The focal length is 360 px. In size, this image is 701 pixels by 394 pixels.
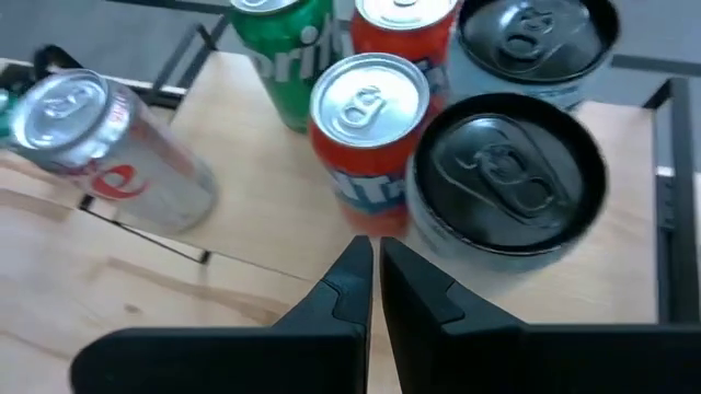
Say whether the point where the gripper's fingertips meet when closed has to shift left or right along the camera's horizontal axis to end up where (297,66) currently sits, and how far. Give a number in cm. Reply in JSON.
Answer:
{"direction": "left", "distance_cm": 4.4}

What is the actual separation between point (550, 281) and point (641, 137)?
0.450 feet

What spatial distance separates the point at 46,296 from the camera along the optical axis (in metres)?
0.446

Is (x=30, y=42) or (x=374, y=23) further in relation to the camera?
(x=30, y=42)

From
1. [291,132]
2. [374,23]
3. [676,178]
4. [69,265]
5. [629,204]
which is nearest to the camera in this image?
[374,23]

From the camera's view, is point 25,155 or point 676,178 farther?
point 676,178

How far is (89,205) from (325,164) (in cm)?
21.6

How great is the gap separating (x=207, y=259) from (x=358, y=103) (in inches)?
13.60

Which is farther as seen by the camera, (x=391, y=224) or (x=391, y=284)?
(x=391, y=224)

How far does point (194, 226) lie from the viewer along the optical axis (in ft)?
0.947

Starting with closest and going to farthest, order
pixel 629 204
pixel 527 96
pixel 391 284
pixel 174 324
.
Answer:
pixel 391 284 → pixel 527 96 → pixel 629 204 → pixel 174 324

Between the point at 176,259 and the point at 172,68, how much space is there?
0.234 m

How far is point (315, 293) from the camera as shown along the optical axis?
69 mm

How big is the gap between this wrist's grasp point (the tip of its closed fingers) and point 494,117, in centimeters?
5.6

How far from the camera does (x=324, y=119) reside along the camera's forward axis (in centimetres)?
16.6

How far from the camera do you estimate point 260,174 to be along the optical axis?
0.300 m

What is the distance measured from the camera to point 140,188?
222 millimetres

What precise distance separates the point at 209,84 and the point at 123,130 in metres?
0.175

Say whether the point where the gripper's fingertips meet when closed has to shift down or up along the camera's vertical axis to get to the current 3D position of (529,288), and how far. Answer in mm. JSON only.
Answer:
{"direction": "down", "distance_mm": 44}

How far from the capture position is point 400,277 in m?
0.078

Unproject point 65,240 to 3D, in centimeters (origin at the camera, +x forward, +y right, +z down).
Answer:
(47.6, -38.3, 6.3)

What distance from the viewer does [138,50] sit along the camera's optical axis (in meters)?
1.915

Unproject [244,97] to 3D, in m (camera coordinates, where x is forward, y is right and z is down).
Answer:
(0.338, -0.099, -0.091)

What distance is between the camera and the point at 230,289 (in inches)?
16.31

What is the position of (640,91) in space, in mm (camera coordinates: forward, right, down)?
(1371, 1133, -397)

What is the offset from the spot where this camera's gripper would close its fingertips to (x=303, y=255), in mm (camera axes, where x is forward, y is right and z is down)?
(157, -44, 28)

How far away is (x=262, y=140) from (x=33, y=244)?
40.8 centimetres
